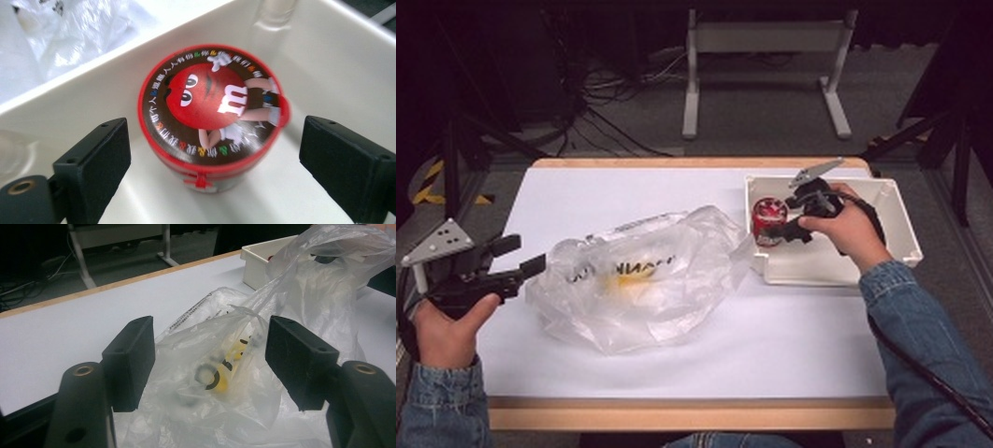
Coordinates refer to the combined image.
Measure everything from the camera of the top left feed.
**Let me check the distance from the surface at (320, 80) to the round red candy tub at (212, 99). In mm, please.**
91

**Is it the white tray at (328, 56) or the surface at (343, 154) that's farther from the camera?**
white tray at (328, 56)

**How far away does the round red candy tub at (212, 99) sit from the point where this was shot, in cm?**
8.8

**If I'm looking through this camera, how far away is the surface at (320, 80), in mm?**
135

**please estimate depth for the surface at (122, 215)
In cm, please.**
13.7

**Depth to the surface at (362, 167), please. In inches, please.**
2.4

